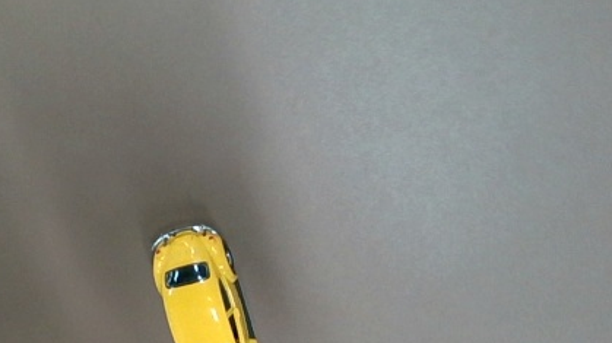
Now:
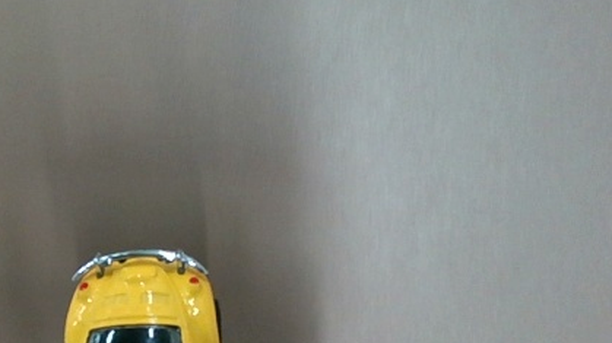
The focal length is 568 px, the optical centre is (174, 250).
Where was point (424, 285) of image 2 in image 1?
[362, 292]
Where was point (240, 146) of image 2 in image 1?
[240, 242]
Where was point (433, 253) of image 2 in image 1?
[361, 274]
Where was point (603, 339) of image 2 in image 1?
[468, 298]
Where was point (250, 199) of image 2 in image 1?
[253, 269]
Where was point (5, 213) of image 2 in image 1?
[119, 308]
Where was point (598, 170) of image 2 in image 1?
[437, 210]
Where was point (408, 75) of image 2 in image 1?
[320, 184]
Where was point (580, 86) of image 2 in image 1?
[414, 169]
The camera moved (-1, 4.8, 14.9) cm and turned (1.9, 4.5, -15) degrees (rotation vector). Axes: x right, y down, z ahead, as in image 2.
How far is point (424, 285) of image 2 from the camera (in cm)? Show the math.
Same point in image 1: (362, 292)
Lens distortion: small
Corrected for the turn = (362, 292) rotated by (-1.9, -4.5, 15) degrees = (296, 350)
Disparity in x = 296 − 424 = -128 px
Pixels from centre = 296 − 174 = 122 px
Depth = (focal length × move right − pixels from centre × move ahead) ÷ disparity = (568 × (-1) − 122 × 14.9) ÷ (-128) = (-568 − 1817.8) ÷ (-128) = -2385.8 ÷ (-128) = 18.6 cm
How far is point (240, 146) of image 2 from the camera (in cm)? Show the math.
Same point in image 1: (240, 242)
Lens distortion: small
Corrected for the turn = (240, 242) rotated by (-1.9, -4.5, 15) degrees = (193, 272)
Disparity in y = 272 − 146 = 126 px
Pixels from centre = 272 − 250 = 22 px
Depth = (focal length × move down − pixels from centre × move ahead) ÷ disparity = (568 × 4.8 − 22 × 14.9) ÷ 126 = (2726.4 − 327.8) ÷ 126 = 2398.6 ÷ 126 = 19.0 cm
